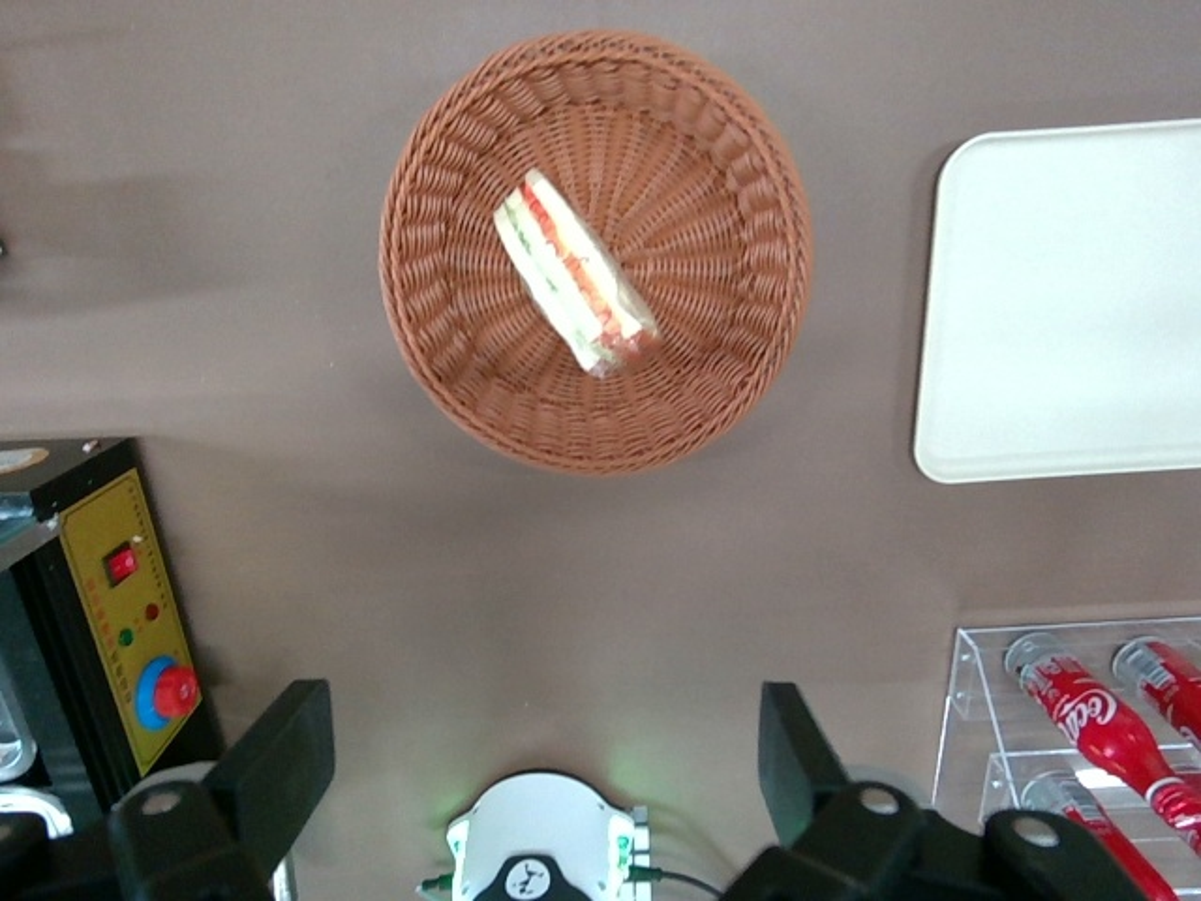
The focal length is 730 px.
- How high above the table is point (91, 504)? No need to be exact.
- Its height is 7 cm.
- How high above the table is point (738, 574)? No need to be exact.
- It's 0 cm up.
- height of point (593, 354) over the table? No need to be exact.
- It's 13 cm up.
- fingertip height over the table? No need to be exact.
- I'd estimate 43 cm.
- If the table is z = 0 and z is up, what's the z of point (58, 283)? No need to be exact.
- It's 0 cm up.
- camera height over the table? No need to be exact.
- It's 56 cm up.
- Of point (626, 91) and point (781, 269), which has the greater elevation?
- Point (781, 269) is higher.
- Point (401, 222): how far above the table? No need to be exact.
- It's 5 cm up.
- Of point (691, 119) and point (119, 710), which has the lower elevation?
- Point (691, 119) is lower.
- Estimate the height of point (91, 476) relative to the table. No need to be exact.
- Its height is 6 cm.
